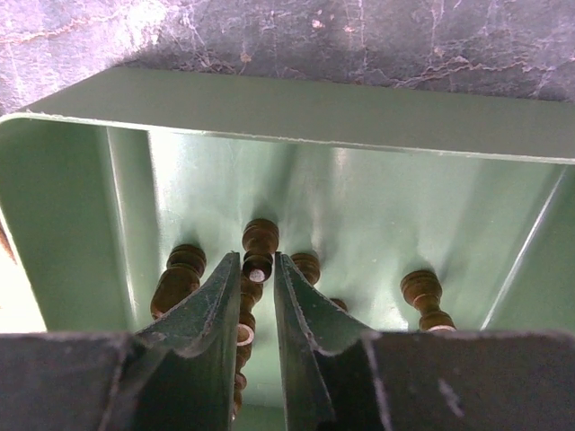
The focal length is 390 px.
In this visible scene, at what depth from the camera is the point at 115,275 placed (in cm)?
16.8

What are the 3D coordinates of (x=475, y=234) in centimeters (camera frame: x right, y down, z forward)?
(7.8, 0.8, 16.6)

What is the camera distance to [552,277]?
0.156 m

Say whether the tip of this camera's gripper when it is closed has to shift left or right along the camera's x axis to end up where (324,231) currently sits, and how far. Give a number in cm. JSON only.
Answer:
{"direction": "right", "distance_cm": 2.8}

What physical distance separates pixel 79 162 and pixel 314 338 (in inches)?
3.99

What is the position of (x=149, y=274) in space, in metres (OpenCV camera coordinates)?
(-0.065, 0.028, 0.179)

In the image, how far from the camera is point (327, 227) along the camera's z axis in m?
0.165

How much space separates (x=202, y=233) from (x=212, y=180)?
0.027 metres

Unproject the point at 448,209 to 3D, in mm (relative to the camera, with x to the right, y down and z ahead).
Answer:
(65, -2, 160)

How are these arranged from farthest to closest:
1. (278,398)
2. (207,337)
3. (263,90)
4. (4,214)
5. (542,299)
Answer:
(278,398), (542,299), (263,90), (4,214), (207,337)

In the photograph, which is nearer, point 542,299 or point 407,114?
point 407,114

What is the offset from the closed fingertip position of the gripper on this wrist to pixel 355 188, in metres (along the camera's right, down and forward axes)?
(0.039, -0.029, 0.006)

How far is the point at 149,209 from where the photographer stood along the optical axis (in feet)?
0.526

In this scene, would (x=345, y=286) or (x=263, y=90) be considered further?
(x=345, y=286)

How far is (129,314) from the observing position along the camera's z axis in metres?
0.188

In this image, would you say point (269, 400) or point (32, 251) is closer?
point (32, 251)

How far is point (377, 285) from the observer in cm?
18.2

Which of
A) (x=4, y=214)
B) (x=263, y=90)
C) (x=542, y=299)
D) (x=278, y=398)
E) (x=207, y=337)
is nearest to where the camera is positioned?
(x=207, y=337)

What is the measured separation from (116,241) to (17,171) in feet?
0.240

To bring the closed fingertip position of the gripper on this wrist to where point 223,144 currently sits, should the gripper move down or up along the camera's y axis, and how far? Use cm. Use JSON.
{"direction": "up", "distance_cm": 4.5}

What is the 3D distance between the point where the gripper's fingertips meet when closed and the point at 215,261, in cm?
3.4

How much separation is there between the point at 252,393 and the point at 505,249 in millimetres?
156

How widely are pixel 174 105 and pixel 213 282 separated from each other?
0.163ft

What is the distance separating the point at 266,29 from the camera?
0.126m

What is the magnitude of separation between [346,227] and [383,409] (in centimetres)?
13.5

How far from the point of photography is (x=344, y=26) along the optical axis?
0.126m

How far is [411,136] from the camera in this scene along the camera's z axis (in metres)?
0.089
